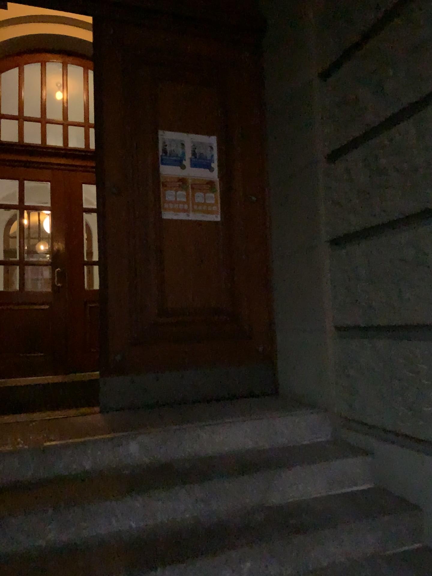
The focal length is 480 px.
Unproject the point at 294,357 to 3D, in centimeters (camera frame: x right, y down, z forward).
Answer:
(52, 50, 314)

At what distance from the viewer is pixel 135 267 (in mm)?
3088

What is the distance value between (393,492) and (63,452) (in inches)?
61.8

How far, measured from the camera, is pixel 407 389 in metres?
2.22

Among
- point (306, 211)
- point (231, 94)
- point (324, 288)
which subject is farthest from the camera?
point (231, 94)

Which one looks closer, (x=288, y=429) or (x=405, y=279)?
(x=405, y=279)

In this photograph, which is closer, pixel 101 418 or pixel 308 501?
pixel 308 501

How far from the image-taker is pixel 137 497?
6.71 ft

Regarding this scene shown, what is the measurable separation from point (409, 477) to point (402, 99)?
1750mm

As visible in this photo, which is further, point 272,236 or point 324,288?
point 272,236

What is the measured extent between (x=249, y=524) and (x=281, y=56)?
2.80 metres

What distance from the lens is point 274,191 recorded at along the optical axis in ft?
10.7

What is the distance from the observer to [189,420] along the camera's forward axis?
8.39 feet

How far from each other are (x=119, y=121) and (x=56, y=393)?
229cm

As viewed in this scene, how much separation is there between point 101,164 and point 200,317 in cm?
120

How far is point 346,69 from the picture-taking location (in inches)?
103

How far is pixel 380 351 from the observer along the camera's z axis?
2.39m

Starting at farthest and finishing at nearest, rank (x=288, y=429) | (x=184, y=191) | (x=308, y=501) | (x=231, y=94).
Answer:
1. (x=231, y=94)
2. (x=184, y=191)
3. (x=288, y=429)
4. (x=308, y=501)

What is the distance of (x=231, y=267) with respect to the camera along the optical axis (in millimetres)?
3354

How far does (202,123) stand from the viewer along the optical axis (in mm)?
3369

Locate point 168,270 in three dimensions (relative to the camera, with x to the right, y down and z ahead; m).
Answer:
(-0.31, -0.08, 3.18)

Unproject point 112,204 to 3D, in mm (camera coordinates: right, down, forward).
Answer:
(-670, -503, 3117)

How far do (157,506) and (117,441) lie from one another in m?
0.40
